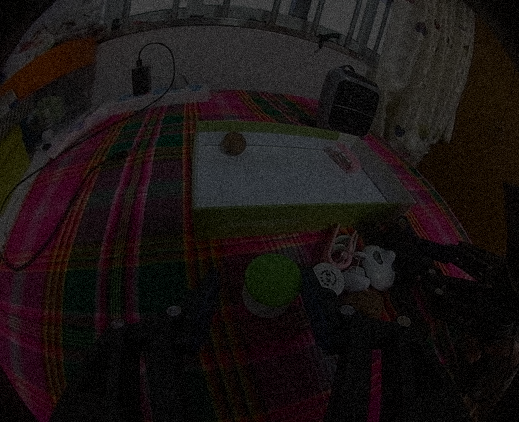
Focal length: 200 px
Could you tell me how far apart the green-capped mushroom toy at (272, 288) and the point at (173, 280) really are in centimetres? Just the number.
7.1
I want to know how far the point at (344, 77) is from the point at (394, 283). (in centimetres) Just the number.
31.0
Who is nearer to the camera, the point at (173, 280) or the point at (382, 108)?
point at (173, 280)
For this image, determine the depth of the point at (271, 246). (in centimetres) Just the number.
15.7
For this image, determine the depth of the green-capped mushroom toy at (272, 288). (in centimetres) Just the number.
10.5
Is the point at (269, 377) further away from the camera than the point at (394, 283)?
no
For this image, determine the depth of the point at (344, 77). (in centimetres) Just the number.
24.4
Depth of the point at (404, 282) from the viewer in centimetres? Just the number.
15.3
